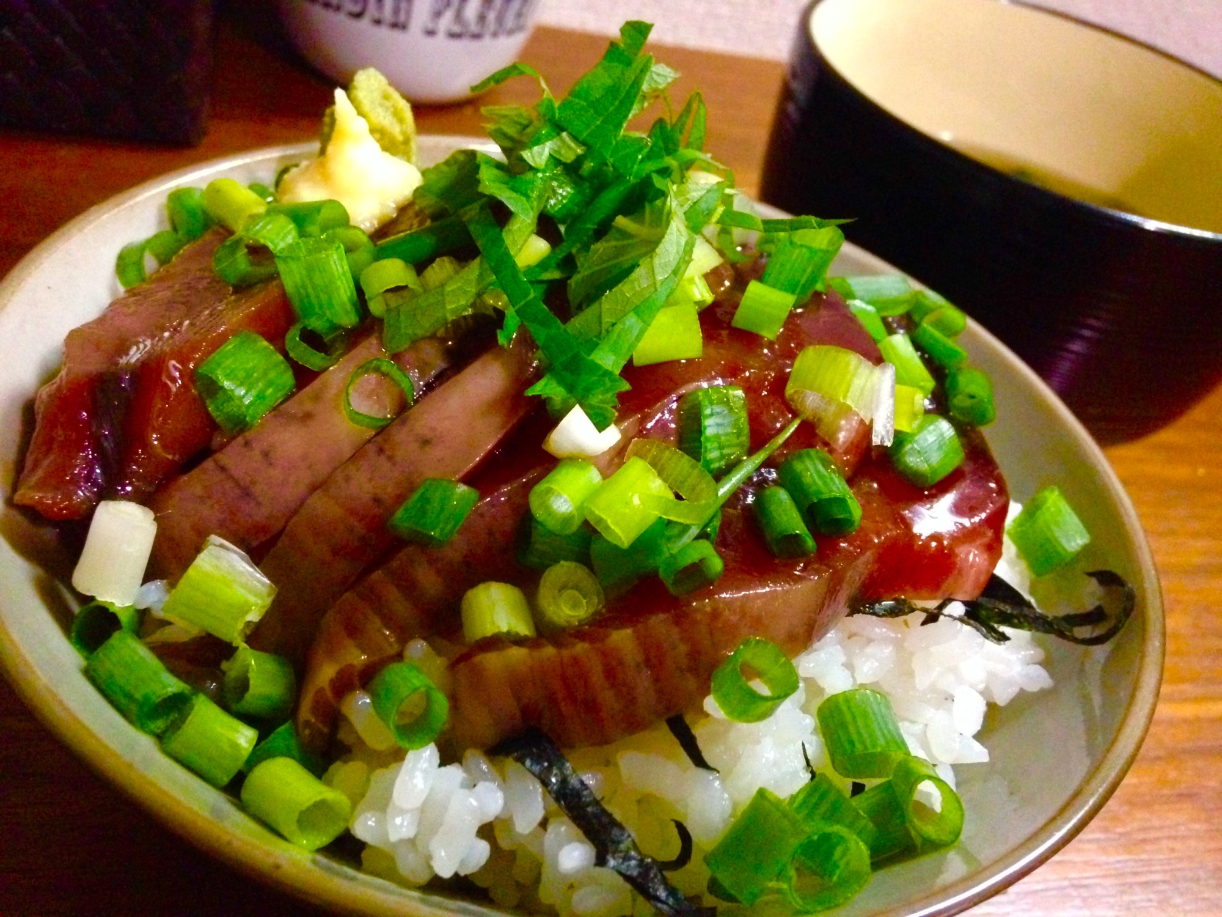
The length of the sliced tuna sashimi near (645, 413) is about 7.9 cm.
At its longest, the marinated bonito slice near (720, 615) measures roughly 7.2 cm.
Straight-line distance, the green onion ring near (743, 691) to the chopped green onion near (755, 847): 1.7 cm.
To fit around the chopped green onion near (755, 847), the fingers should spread 0.7 cm.
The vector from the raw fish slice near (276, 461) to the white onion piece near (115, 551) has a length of 2.1 cm.
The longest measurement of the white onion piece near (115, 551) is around 1.2 cm.
